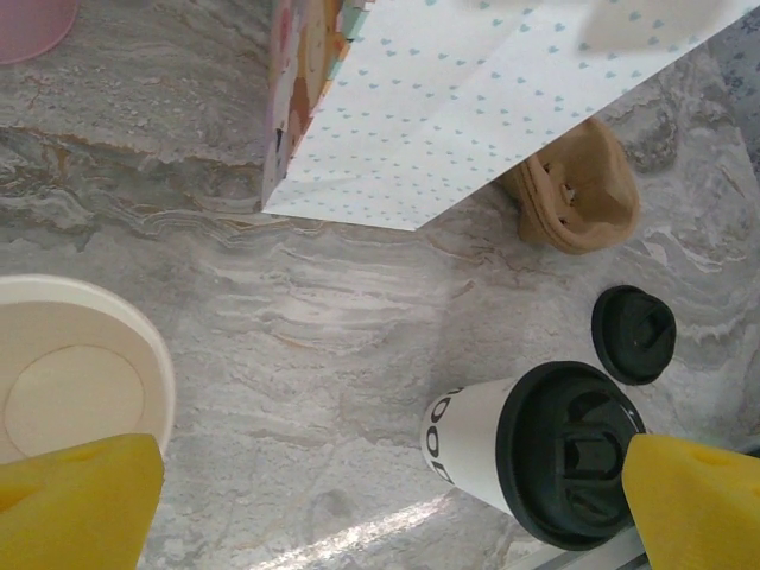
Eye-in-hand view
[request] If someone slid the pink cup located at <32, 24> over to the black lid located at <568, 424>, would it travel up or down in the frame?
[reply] Down
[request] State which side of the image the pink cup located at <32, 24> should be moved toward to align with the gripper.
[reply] Right
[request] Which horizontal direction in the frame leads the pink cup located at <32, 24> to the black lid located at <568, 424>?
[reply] Right
